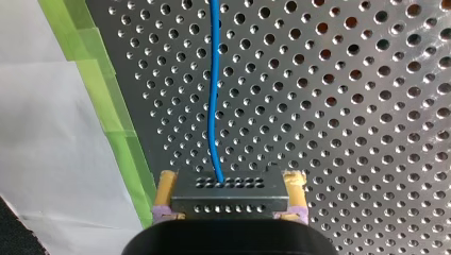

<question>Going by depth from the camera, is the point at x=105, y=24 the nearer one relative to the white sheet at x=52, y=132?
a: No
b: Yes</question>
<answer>b: Yes</answer>
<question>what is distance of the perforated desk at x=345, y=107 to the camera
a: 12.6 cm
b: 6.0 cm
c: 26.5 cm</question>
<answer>c: 26.5 cm</answer>
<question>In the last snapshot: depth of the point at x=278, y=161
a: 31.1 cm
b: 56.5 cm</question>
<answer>a: 31.1 cm</answer>
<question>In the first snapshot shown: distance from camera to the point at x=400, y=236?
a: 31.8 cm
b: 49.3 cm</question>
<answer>a: 31.8 cm</answer>
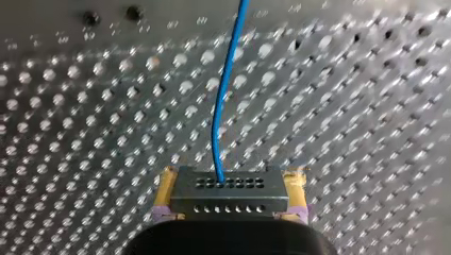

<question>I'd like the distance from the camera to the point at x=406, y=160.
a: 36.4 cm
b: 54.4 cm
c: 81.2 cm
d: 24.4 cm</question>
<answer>d: 24.4 cm</answer>
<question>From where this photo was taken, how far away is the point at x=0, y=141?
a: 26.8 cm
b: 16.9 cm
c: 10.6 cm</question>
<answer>a: 26.8 cm</answer>
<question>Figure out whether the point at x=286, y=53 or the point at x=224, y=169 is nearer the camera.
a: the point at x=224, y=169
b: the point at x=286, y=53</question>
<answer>b: the point at x=286, y=53</answer>
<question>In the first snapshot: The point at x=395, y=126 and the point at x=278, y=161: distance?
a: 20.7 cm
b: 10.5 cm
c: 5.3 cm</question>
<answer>b: 10.5 cm</answer>
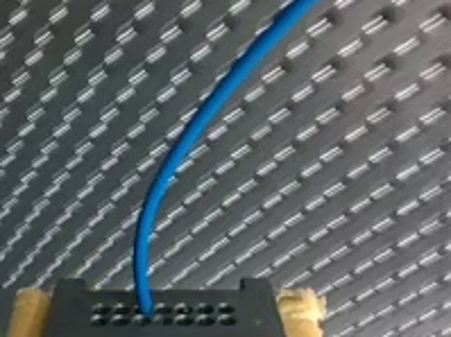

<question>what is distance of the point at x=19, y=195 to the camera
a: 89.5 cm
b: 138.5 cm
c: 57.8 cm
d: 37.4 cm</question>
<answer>d: 37.4 cm</answer>
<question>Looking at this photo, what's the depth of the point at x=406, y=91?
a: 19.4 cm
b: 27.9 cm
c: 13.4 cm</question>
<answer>b: 27.9 cm</answer>
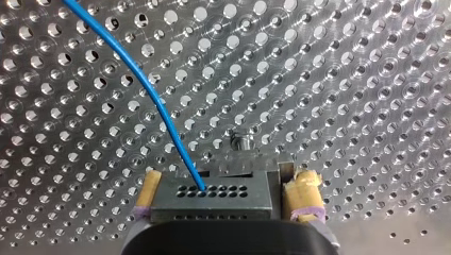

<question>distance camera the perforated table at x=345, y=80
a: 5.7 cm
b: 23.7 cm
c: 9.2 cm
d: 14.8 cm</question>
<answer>b: 23.7 cm</answer>
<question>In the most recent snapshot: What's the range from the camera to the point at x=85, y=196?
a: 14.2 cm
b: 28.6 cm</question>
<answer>b: 28.6 cm</answer>
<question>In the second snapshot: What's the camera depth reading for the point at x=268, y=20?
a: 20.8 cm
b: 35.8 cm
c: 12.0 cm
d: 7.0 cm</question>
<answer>a: 20.8 cm</answer>
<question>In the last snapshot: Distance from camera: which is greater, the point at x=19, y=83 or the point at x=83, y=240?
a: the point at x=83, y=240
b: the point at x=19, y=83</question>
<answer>a: the point at x=83, y=240</answer>
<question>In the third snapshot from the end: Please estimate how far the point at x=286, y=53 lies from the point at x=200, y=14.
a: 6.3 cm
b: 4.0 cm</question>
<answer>a: 6.3 cm</answer>
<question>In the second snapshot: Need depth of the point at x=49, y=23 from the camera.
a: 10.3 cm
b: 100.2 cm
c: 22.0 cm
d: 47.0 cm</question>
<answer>c: 22.0 cm</answer>
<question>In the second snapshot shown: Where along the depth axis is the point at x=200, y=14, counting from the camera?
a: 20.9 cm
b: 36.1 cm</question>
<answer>a: 20.9 cm</answer>
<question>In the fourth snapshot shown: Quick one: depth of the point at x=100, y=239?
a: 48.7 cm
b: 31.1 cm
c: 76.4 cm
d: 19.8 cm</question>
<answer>b: 31.1 cm</answer>
